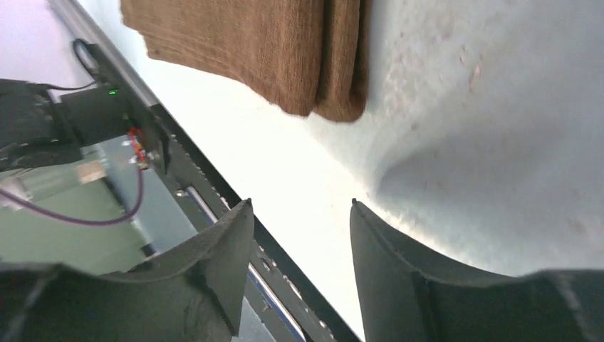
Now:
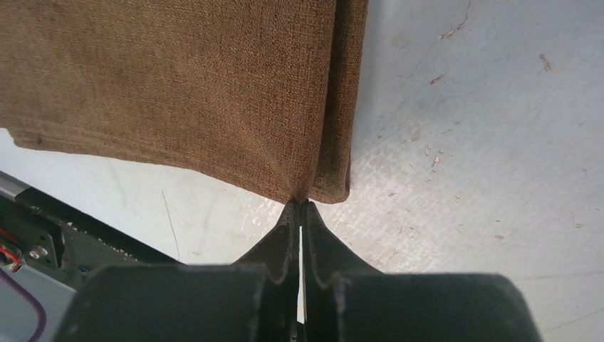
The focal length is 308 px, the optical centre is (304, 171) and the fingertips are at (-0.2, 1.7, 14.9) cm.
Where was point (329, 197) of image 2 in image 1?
[333, 111]
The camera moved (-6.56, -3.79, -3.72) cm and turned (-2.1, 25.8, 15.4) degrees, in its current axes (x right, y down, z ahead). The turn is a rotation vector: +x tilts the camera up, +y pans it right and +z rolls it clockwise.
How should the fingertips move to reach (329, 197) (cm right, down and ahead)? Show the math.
Match in image 1: (333, 111)
Lens distortion: small
With the camera's turn undone = (333, 111) rotated by (2.1, -25.8, -15.4) degrees = (170, 108)
Shift in x = 170 - 329 = -159 px
Pixels from centre = 170 - 304 = -134 px
Depth = (focal length * move right - pixels from centre * move ahead) / shift = (308 * (-6.56) - (-134) * (-3.72)) / (-159) = (-2020.48 - 498.48) / (-159) = -2518.96 / (-159) = 15.8 cm
Right of the camera = (x - centre x) * depth / focal length = (329 - 304) * 15.8 / 308 = 1.3 cm
Down from the camera = (y - centre y) * depth / focal length = (197 - 171) * 15.8 / 308 = 1.3 cm
From the fingertips = (right, down, depth) - fingertips = (1.3, 1.3, 15.8) - (-0.2, 1.7, 14.9) = (1.5, -0.4, 0.9) cm
Is that point where the fingertips would close? maybe
